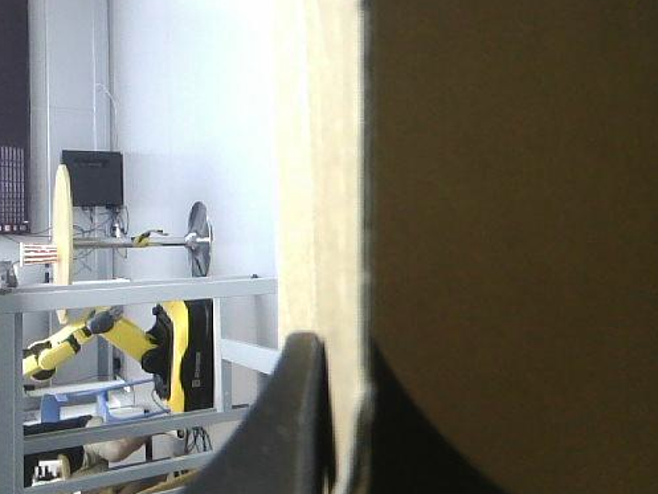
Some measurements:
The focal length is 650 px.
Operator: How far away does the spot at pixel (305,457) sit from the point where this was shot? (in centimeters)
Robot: 7.9 centimeters.
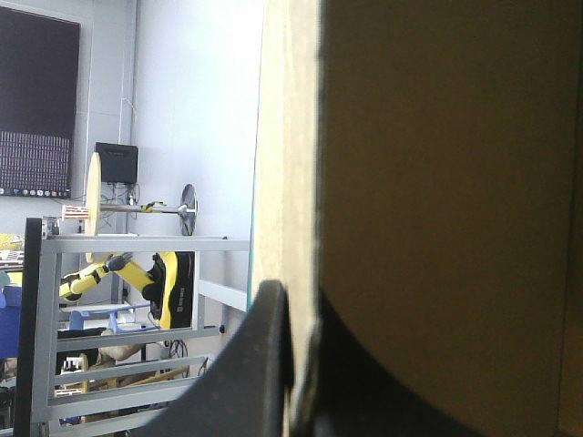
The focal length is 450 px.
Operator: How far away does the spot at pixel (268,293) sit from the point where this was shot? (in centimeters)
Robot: 10.7 centimeters.
